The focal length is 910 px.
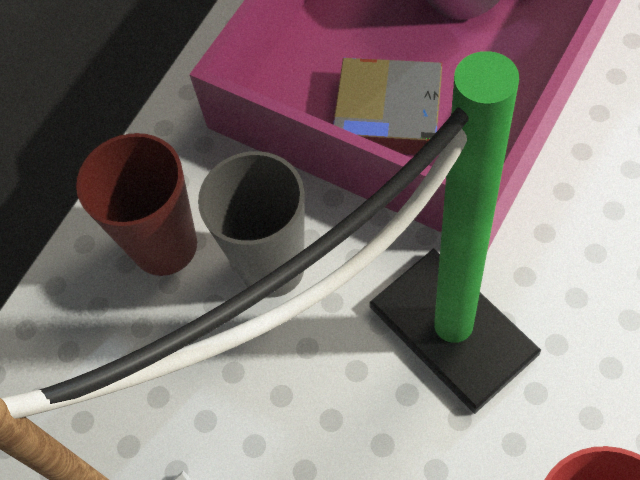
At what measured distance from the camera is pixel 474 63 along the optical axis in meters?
0.406

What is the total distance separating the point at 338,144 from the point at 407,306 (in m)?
0.131

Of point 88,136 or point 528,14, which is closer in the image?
point 528,14

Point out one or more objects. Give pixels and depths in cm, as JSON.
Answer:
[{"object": "cup", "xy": [255, 212], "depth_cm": 68.8}]

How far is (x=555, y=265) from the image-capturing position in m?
0.698

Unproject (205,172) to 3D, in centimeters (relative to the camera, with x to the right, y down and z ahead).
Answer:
(-9.6, -5.6, 76.1)

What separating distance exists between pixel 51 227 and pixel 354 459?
1.616 ft

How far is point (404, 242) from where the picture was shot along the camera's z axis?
2.352 feet

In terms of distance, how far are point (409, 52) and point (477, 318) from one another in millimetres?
258

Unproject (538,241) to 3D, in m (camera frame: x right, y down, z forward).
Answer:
(0.170, 0.001, 0.708)

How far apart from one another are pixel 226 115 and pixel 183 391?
225 mm

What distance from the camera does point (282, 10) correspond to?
0.794 m

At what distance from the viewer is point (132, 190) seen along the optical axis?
0.701 metres

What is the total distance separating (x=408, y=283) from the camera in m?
0.685

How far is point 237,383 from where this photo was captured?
676 millimetres

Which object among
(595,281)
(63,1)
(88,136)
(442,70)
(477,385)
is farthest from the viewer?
(88,136)

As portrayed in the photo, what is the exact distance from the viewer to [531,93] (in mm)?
766

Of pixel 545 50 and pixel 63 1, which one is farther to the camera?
pixel 63 1
